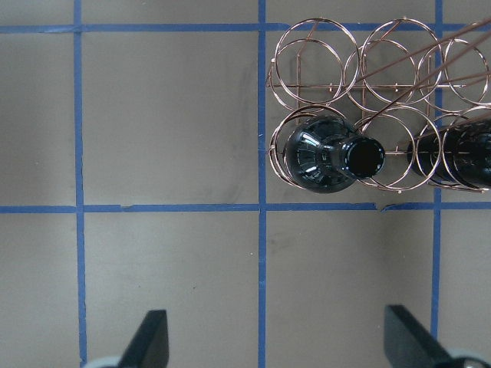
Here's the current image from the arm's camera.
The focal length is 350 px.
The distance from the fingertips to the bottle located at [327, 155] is 15 centimetres.
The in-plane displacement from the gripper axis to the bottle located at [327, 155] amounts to 5 centimetres right and 7 centimetres up.
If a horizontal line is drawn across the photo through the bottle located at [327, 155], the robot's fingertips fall below it.
